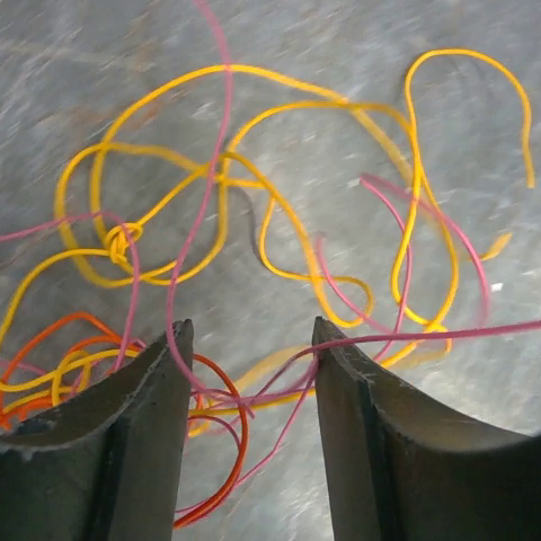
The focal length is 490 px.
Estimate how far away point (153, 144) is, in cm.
17.5
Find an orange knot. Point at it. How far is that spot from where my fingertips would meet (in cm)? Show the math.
Where the fingertips would meet: pixel (251, 334), depth ≈ 14.9 cm
Orange knot: pixel (116, 241), depth ≈ 17.6 cm
Forward = object depth − fingertip depth = 17.6 − 14.9 = 2.7 cm
Right of the fingertips ≈ -4.9 cm
Down from the fingertips ≈ -3.0 cm
Total distance = √(forward² + right² + down²) = √(2.7² + (-4.9)² + (-3.0)²) = 6.3 cm
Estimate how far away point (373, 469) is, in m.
0.081
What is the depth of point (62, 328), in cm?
17.5
